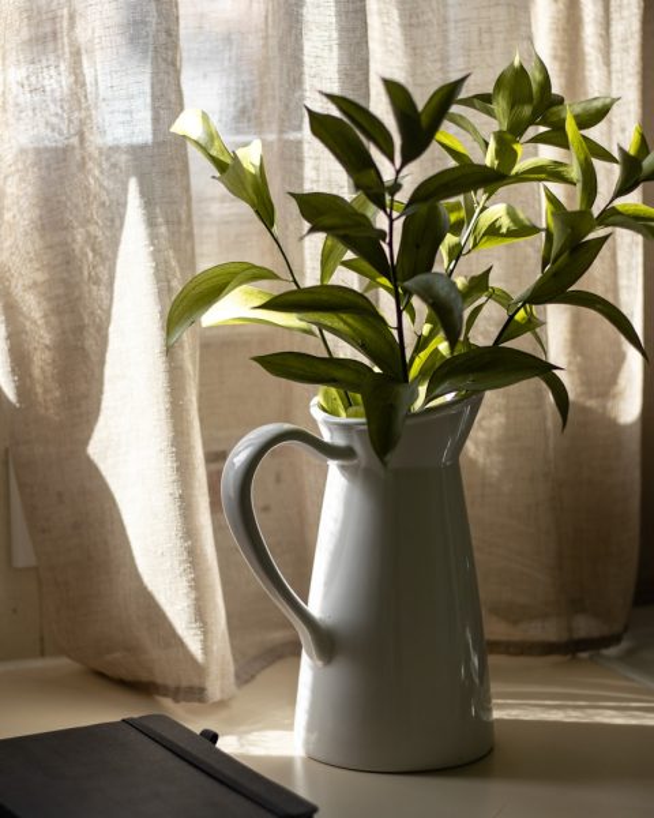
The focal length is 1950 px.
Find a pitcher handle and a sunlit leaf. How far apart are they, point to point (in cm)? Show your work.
Pitcher handle: at (251, 529), depth ≈ 146.5 cm
Sunlit leaf: at (209, 293), depth ≈ 147.7 cm
Offset across the image ≈ 18.1 cm
Depth offset = 147.7 − 146.5 = 1.2 cm
Distance = √(offset across the image² + depth offset²) = √(18.1² + 1.2²) = 18.1 cm
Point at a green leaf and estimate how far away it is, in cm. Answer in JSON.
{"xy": [485, 371], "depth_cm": 142.5}
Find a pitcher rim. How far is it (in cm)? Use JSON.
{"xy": [409, 419], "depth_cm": 144.8}
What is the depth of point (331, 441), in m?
1.493
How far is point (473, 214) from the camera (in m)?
1.537
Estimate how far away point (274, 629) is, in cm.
183.8
